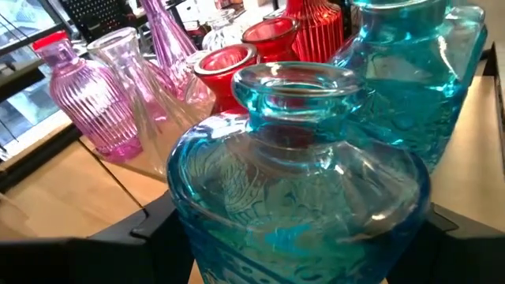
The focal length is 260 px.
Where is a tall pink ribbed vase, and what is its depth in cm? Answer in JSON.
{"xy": [174, 46], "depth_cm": 33.6}
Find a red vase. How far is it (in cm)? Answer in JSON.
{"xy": [271, 35], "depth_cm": 18.1}
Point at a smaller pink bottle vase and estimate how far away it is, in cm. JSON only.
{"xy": [87, 91], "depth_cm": 24.8}
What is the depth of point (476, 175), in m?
0.17
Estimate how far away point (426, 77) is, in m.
0.11
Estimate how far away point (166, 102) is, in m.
0.21
